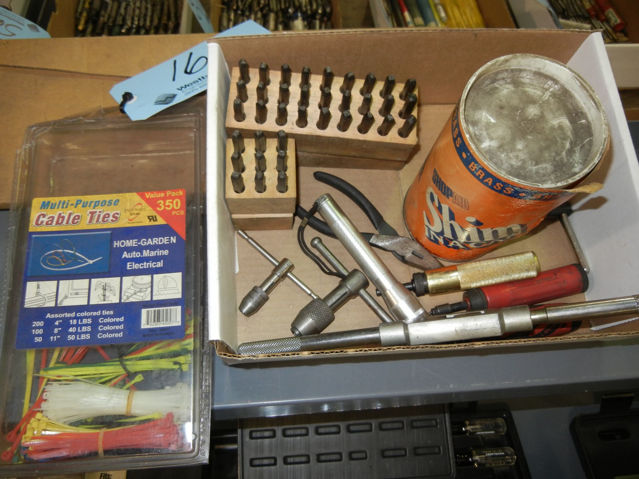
Side to side, the width of the metal lid of can at (533, 120) is about 91 millimetres.
The Euclidean distance from the metal lid of can at (533, 120) to the red cable tie bundle at (105, 440) measures 350 millimetres.
The real-world length of the wooden stamp block at (331, 134) comes to approximately 145 millimetres.
The span of the white cable tie bundle at (111, 401) along its longest direction is 103 millimetres.
The orange shim stock can at (505, 156) measures 85 millimetres across.
